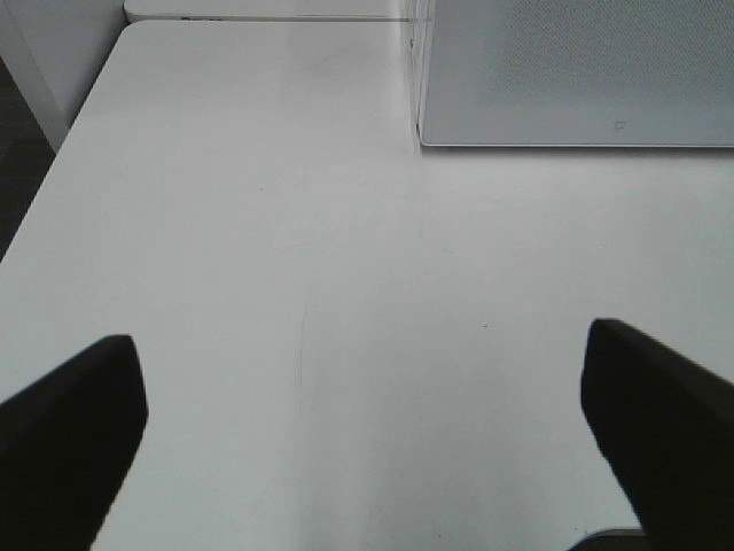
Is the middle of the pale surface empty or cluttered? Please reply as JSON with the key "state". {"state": "empty"}
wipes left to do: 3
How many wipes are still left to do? 3 wipes
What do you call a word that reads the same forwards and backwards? A palindrome
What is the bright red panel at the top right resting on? The panel at the top right is grey rather than red, and it seems to rest on the pale, flat surface.
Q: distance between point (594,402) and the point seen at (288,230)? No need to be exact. 39 centimetres
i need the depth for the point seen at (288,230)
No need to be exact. 49 centimetres or so.
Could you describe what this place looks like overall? A wide, pale, smooth surface fills most of the view, with a few faint marks on it. At the back there is a boxy shape with a speckled front, and two dark rounded shapes poke in from the lower left and right edges.
